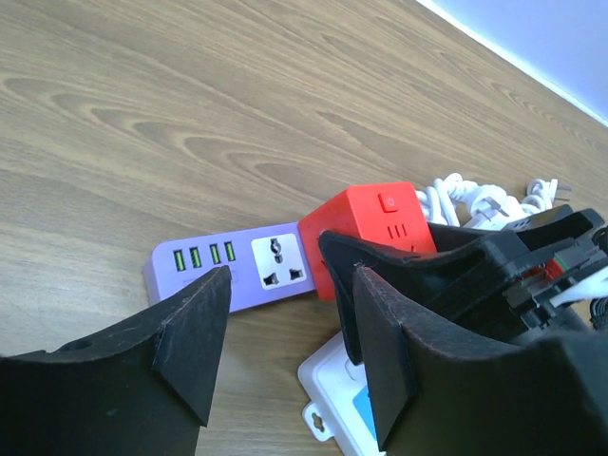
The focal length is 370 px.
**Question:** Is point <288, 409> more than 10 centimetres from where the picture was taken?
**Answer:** yes

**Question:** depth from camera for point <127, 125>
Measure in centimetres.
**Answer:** 25.9

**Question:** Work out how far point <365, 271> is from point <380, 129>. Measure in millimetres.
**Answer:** 268

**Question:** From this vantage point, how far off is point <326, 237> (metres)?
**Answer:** 0.217

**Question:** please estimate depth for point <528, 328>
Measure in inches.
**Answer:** 5.1

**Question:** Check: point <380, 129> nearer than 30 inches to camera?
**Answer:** yes

